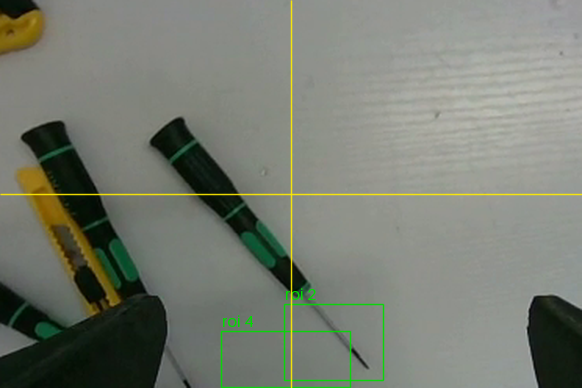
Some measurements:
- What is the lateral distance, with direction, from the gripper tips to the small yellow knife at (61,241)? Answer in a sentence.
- It's 13.3 cm to the left.
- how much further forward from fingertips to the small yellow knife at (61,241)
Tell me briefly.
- Looks like 9.2 cm.
